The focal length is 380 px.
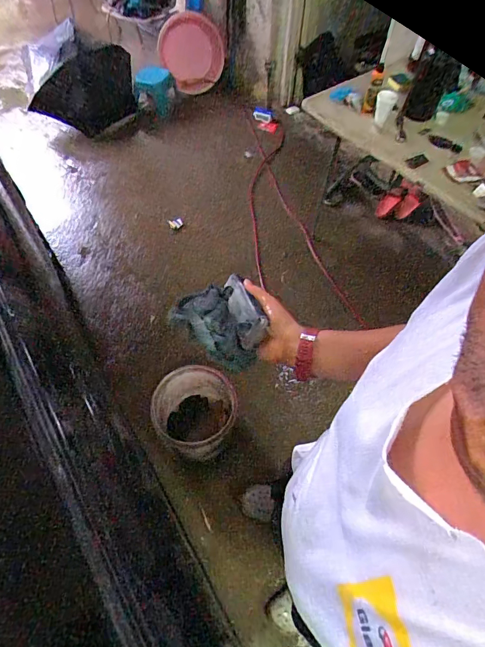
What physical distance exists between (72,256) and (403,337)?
2085 millimetres

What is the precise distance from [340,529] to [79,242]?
2.15m

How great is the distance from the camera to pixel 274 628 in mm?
1253

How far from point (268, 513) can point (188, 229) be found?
1.54 m

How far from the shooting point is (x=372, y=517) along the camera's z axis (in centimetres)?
28.4

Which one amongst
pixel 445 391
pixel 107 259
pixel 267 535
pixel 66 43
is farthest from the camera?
pixel 66 43

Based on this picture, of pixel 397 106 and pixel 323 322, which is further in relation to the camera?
pixel 323 322

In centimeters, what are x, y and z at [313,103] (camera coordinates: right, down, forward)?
(27.7, -86.4, 149.1)

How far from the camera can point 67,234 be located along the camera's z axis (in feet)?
7.00

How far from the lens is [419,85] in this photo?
5.040ft

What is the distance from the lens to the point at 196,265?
7.525 ft

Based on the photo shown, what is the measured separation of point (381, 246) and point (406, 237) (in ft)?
0.48

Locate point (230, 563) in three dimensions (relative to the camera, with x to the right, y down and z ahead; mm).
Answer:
(-43, 841, 1332)

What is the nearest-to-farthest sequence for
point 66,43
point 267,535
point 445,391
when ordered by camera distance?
point 445,391 → point 267,535 → point 66,43

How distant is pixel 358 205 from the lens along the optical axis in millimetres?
2108

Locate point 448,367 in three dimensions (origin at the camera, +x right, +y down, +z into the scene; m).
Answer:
(0.143, 0.031, 0.265)

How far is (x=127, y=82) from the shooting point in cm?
237.1

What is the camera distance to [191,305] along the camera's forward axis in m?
0.61

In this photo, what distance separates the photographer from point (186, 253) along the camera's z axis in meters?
2.24

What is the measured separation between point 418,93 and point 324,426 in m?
1.41

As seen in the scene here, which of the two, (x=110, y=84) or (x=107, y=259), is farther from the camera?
(x=110, y=84)

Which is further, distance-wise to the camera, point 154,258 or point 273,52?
point 273,52

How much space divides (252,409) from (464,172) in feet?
3.63
